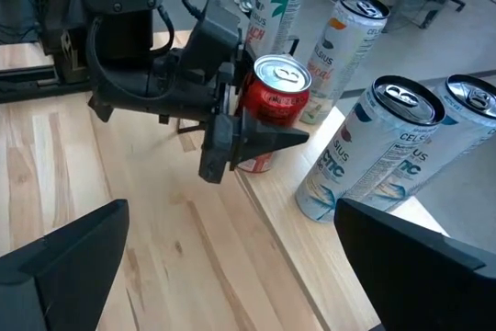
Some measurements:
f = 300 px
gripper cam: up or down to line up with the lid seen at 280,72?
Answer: Up.
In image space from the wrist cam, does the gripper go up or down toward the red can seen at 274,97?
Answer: Up.
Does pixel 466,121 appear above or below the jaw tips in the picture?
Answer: Above.
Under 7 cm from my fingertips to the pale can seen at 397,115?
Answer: No.
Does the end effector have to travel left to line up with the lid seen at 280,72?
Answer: No.
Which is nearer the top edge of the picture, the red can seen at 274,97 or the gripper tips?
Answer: The red can seen at 274,97.
